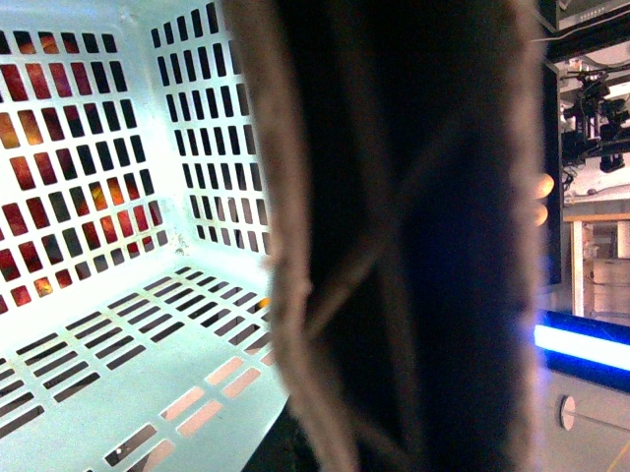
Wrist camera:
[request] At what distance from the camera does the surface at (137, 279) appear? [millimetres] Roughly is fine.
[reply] The distance from the camera to the surface at (137, 279) is 325 millimeters.
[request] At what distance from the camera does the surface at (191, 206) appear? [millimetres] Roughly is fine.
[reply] The distance from the camera to the surface at (191, 206) is 336 millimeters.
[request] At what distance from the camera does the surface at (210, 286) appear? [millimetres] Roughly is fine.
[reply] The distance from the camera to the surface at (210, 286) is 306 millimeters.
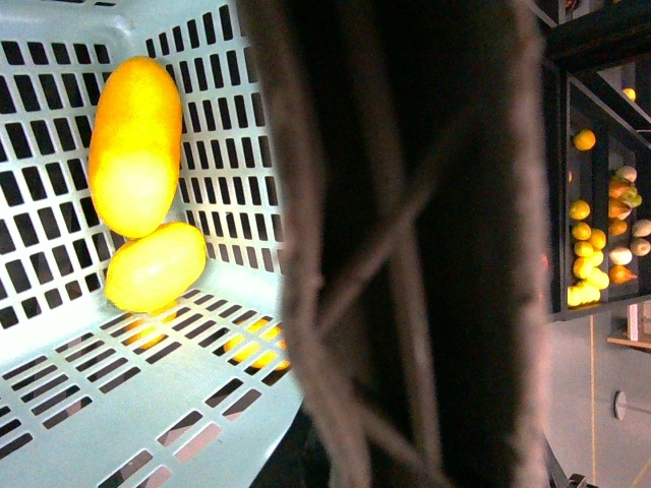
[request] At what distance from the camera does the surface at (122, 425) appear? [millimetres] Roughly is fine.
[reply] The distance from the camera to the surface at (122, 425) is 216 millimeters.
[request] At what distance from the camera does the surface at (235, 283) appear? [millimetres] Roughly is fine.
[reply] The distance from the camera to the surface at (235, 283) is 330 millimeters.
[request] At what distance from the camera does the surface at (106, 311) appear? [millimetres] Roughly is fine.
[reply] The distance from the camera to the surface at (106, 311) is 313 millimeters.
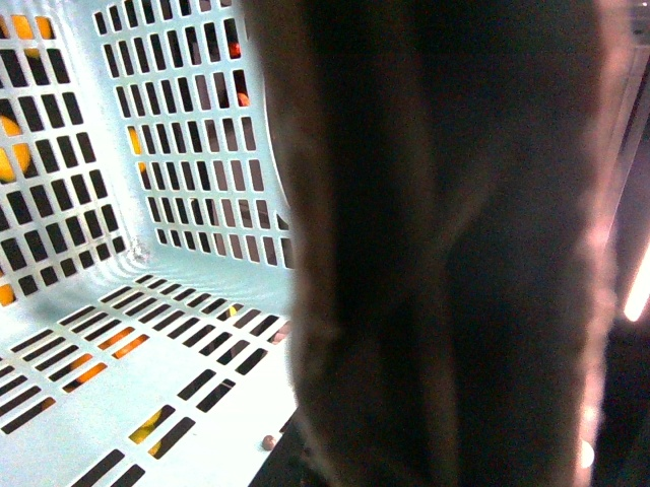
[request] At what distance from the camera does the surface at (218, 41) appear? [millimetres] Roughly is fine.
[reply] The distance from the camera to the surface at (218, 41) is 248 millimeters.
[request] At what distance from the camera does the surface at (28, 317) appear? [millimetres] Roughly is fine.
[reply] The distance from the camera to the surface at (28, 317) is 273 millimeters.
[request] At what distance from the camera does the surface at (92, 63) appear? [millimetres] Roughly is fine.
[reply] The distance from the camera to the surface at (92, 63) is 279 millimeters.
